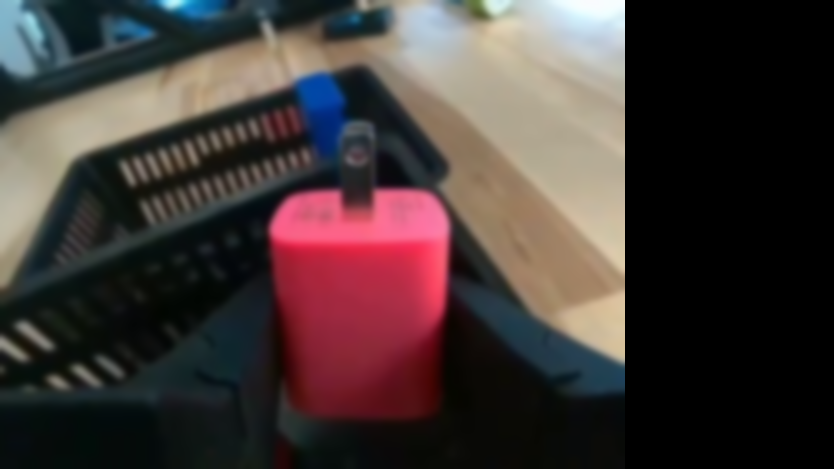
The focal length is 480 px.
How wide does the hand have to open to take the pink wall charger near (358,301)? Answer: around 30 mm
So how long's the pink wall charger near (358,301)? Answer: around 54 mm
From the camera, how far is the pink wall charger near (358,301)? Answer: around 80 mm
